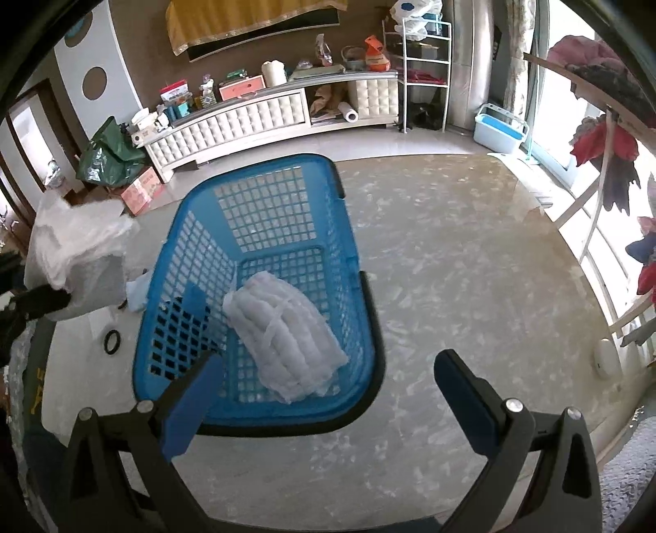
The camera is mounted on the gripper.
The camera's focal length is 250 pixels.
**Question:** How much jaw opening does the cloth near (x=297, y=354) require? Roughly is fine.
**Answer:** 9 centimeters.

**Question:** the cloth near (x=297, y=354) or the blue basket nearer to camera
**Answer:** The cloth.

